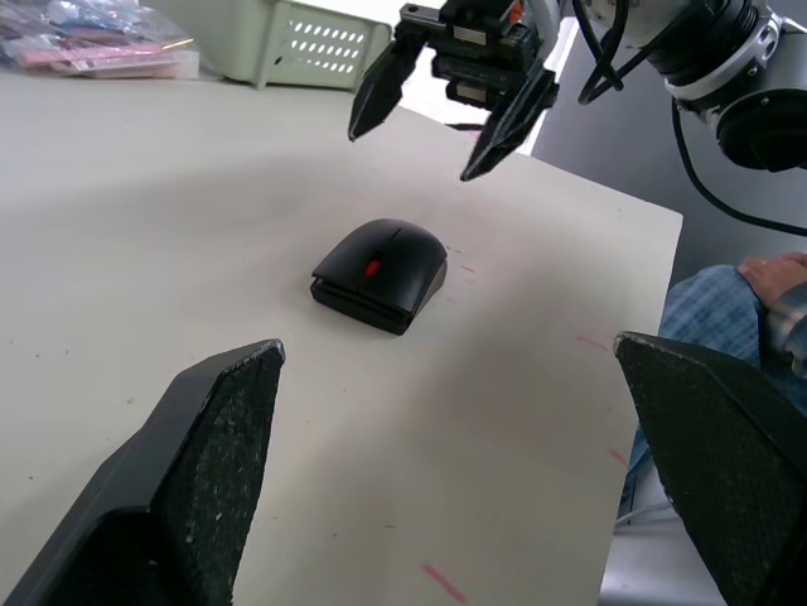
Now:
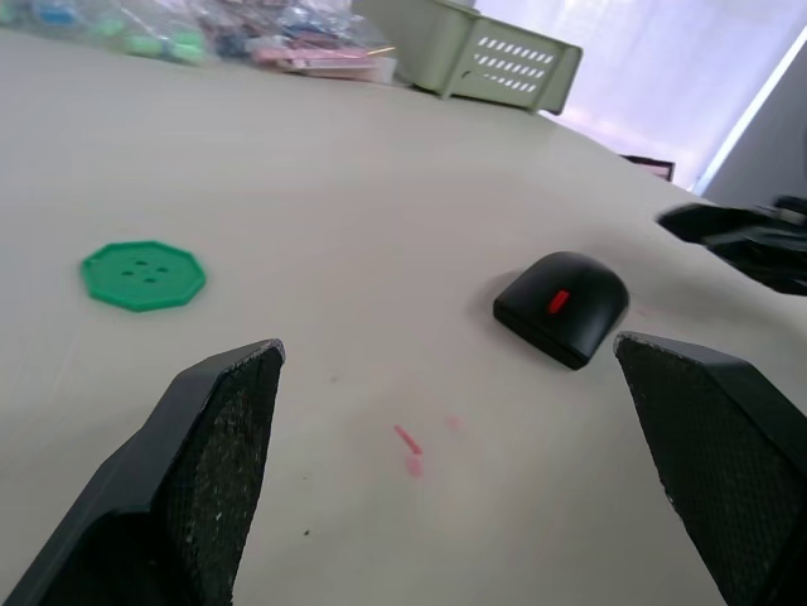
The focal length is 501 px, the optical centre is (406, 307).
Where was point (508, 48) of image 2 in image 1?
[317, 30]
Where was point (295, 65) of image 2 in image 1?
[75, 67]
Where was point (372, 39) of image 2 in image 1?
[167, 32]
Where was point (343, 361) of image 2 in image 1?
[136, 376]
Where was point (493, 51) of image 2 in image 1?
[301, 34]
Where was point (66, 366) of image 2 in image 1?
out of view
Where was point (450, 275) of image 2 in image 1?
[266, 264]
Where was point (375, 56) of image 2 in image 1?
[172, 50]
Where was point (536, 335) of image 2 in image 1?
[357, 305]
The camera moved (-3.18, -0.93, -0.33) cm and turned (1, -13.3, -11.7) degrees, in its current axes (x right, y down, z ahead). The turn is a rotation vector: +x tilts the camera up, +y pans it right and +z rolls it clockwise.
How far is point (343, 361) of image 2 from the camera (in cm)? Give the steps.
In image 1: (136, 376)
Lens distortion: small
Without the rotation = (136, 376) rotated by (-1, 13.3, 11.7) degrees = (262, 338)
Parallax in x = 262 - 343 = -81 px
Pixels from centre = 262 - 406 = -144 px
Depth = (focal length * move right - pixels from centre * move ahead) / parallax = (501 * (-3.18) - (-144) * (-0.33)) / (-81) = (-1593.18 - 47.52) / (-81) = -1640.7 / (-81) = 20.3 cm
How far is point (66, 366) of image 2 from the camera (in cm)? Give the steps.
In image 1: out of view, so can't triangulate
Estimated depth ~ 15.1 cm
